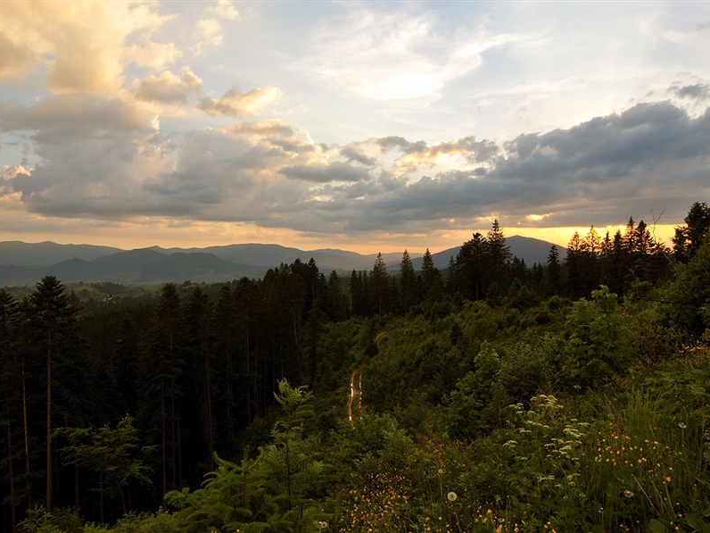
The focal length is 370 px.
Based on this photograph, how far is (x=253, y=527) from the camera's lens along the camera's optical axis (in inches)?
183

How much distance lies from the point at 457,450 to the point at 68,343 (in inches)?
1051

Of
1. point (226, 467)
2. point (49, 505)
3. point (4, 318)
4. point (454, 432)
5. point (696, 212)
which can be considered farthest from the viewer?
point (696, 212)

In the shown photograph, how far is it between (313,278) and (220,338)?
3732 centimetres

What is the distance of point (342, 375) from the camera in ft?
141

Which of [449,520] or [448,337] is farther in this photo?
[448,337]

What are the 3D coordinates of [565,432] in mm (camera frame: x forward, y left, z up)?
(5591, -3165, -2508)

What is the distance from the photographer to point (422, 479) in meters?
7.13

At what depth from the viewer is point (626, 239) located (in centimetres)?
5673

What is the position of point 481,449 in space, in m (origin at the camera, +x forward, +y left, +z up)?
(7.09, -2.42, -3.52)

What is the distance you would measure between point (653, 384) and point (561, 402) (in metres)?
2.13

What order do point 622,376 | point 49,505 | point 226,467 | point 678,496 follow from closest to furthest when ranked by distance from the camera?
point 678,496 → point 226,467 → point 622,376 → point 49,505

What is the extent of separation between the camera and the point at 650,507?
3.70 m

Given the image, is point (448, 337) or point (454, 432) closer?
point (454, 432)

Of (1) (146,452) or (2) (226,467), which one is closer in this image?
(2) (226,467)

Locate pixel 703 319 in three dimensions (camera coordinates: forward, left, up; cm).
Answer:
(1062, -990, -151)

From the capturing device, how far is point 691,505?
3.30 meters

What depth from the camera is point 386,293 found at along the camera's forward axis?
75.1 m

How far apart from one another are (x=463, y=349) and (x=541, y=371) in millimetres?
16302

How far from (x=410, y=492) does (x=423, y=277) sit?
71.1 m

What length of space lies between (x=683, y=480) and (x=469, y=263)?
56686mm

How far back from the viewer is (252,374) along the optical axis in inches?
1649

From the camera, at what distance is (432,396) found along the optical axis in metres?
23.1
